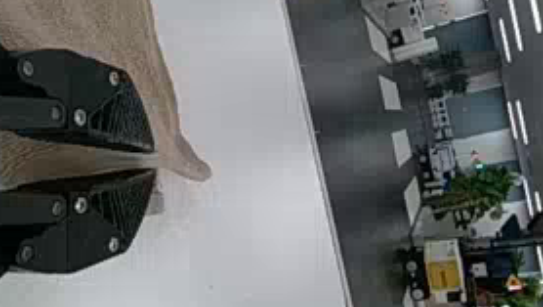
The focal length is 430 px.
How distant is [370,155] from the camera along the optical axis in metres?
5.104

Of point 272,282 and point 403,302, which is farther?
point 403,302

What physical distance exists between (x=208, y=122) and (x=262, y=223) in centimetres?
12.8

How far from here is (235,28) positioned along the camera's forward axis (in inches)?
19.41

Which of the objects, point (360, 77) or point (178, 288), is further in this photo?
point (360, 77)

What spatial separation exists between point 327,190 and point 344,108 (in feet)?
4.330

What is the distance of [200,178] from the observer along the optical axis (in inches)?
14.66

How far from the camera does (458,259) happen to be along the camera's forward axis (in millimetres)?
5008

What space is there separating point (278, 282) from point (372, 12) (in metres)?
7.168

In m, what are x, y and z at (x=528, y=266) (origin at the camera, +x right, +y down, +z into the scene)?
(7.098, 3.134, 11.196)

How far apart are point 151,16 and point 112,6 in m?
0.039

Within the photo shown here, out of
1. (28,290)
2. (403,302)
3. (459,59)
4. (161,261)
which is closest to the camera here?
(28,290)

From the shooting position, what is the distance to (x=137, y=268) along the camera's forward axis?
0.961ft

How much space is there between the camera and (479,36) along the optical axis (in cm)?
1214.3

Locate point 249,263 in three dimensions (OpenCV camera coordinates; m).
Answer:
(-0.021, 0.107, 0.416)

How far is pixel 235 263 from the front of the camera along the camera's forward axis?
39.6 centimetres

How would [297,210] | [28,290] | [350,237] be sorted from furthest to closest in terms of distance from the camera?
[350,237], [297,210], [28,290]

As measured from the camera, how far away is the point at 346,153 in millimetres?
4199

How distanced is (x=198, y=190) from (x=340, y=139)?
380.9cm

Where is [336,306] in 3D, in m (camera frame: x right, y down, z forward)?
(0.094, 0.218, 0.598)

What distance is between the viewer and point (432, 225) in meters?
7.976

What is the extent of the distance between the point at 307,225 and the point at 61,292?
358 mm
